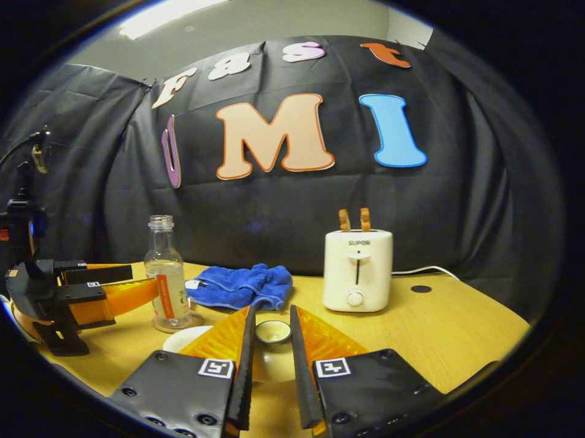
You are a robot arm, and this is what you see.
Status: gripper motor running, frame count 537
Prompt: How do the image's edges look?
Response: They are dark, with a rounded black border typical of a fisheye lens.

Prompt: Distance from camera to the white toaster at pixel (356, 269) minus distance to the point at pixel (183, 338): what is it, in centimeters? Number only.
Response: 18.4

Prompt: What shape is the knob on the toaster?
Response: The knob is round.

Prompt: Could you estimate how far the blue cloth at pixel (242, 286) is from the camera, in centimeters? Number only.
Response: 37.6

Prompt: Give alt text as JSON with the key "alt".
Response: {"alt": "Fisheye view of a robot gripper over a wooden table with a toaster, a glass bottle and a blue cloth, in front of a black curtain with letters on it"}

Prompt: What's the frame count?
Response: 537 frames

